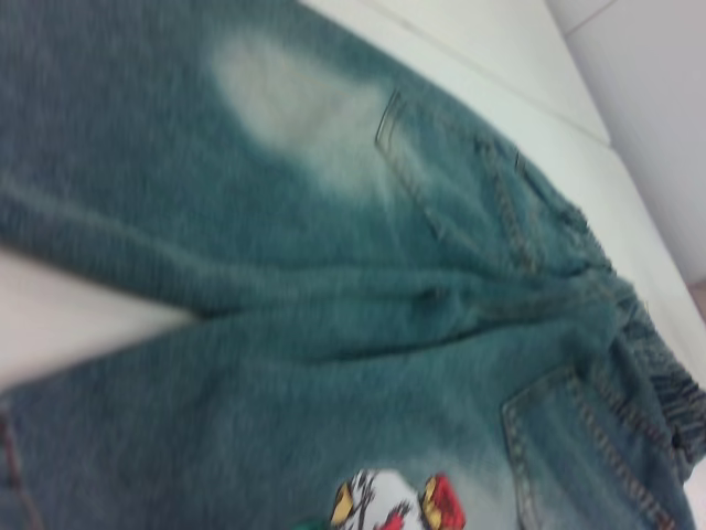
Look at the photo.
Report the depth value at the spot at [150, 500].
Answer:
It's 19.3 cm away.
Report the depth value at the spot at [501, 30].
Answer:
It's 70.9 cm away.
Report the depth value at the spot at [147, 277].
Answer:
It's 22.8 cm away.
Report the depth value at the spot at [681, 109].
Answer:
It's 84.2 cm away.
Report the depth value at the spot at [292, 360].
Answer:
It's 25.2 cm away.
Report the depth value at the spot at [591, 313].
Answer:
It's 43.3 cm away.
